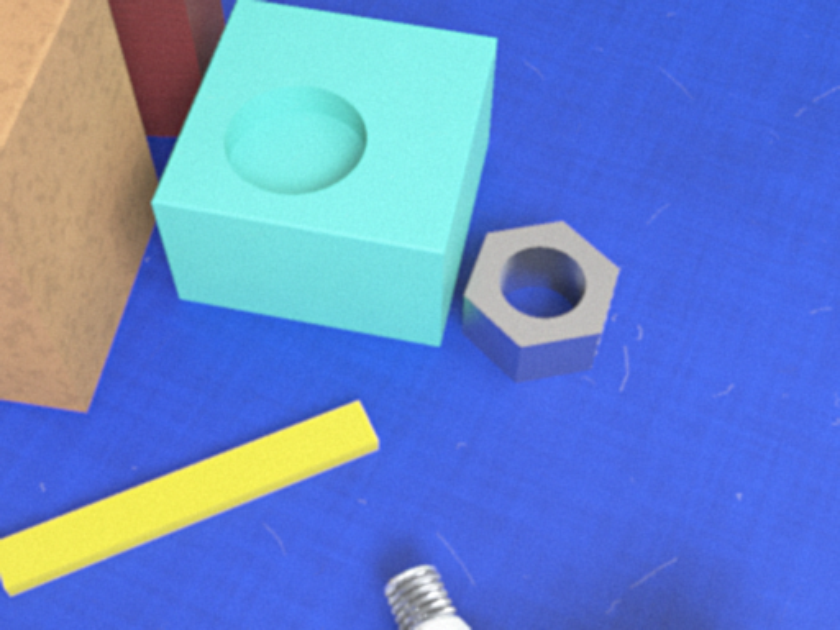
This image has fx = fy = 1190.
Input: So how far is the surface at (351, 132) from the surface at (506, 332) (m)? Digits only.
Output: 0.061
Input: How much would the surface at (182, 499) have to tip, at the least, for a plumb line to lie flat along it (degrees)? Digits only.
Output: 90
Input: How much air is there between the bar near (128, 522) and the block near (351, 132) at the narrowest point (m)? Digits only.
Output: 0.021
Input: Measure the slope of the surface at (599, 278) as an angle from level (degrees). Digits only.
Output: 0
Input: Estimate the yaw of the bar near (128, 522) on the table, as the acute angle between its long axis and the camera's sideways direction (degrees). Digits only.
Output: 24
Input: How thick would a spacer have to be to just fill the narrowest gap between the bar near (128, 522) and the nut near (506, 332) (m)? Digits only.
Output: 0.032
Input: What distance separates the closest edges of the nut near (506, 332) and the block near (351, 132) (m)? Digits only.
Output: 0.005
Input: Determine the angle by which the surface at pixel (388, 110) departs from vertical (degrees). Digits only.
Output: 90
